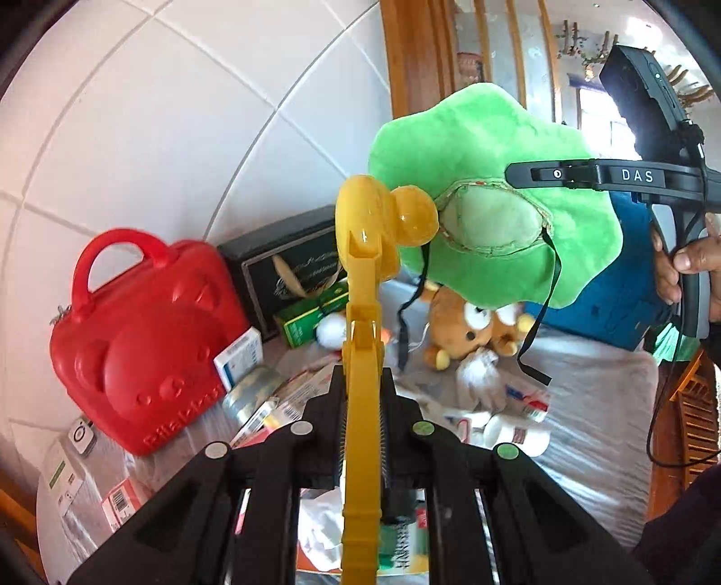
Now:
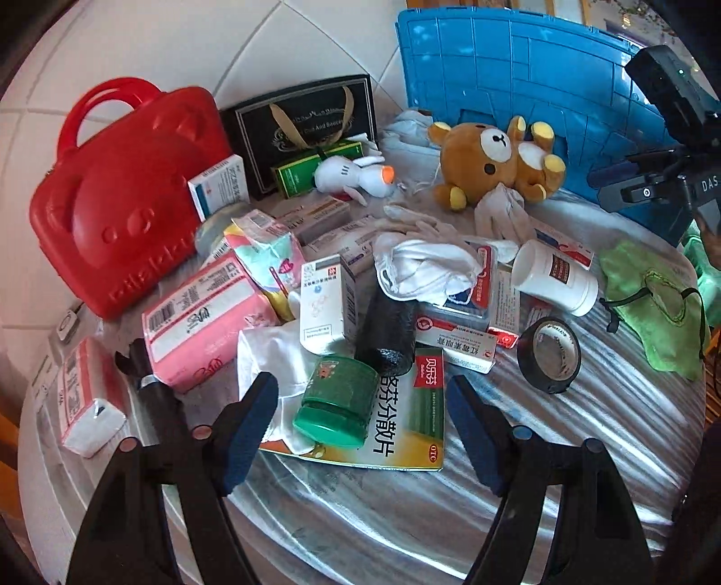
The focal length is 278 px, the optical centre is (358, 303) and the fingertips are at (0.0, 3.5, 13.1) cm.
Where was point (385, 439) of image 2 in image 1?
[403, 560]
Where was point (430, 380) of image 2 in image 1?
[427, 523]
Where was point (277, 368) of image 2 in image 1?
[330, 529]
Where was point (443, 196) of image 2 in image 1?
[430, 360]
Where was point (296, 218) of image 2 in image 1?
[310, 386]
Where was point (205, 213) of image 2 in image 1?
[230, 383]
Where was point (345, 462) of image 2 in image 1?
[380, 574]
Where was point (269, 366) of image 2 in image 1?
[325, 529]
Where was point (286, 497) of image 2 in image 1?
out of view
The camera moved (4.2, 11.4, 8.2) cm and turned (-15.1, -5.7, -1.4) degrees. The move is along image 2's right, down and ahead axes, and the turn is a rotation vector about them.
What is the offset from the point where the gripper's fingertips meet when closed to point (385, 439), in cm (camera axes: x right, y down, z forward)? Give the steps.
Same point in image 1: (403, 560)
Lens distortion: too large to triangulate
Depth ≈ 14.8 cm
Right of the camera ≈ 1.6 cm
Down from the camera ≈ 8.0 cm
From the fingertips = (right, down, depth) - fingertips = (1.6, 8.0, 14.8) - (0.0, 3.5, 13.1) = (1.6, 4.5, 1.7) cm
Between the fingers? no
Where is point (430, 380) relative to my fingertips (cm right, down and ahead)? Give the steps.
Same point in image 1: (427, 523)
Lens distortion: too large to triangulate
Depth ≈ 17.0 cm
Right of the camera ≈ 4.6 cm
Down from the camera ≈ 4.9 cm
From the fingertips = (right, down, depth) - fingertips = (4.6, 4.9, 17.0) - (0.0, 3.5, 13.1) = (4.6, 1.4, 3.9) cm
Between the fingers? no
